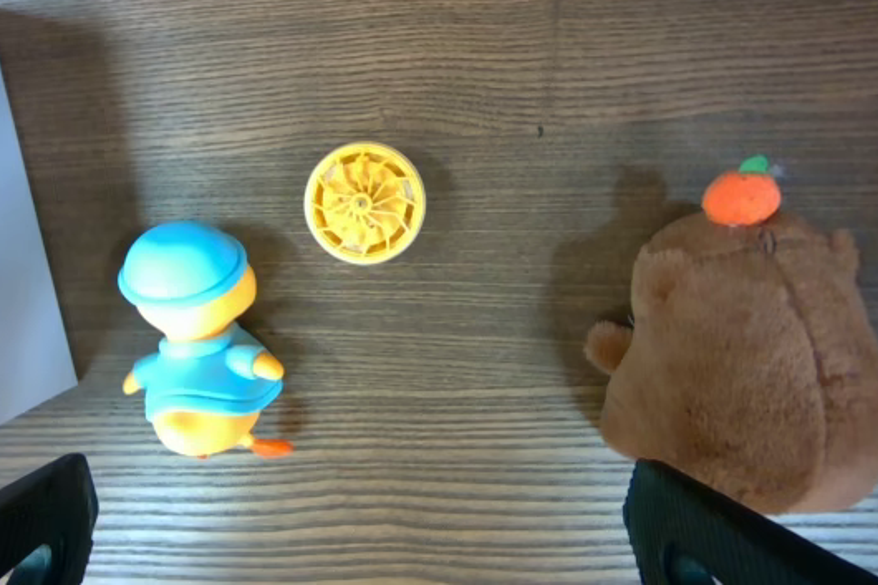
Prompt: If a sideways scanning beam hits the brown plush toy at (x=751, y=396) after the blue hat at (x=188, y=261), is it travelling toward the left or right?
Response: right

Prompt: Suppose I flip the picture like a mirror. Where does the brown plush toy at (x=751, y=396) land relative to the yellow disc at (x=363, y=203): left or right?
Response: left

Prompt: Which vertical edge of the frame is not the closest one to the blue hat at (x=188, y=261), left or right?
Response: right

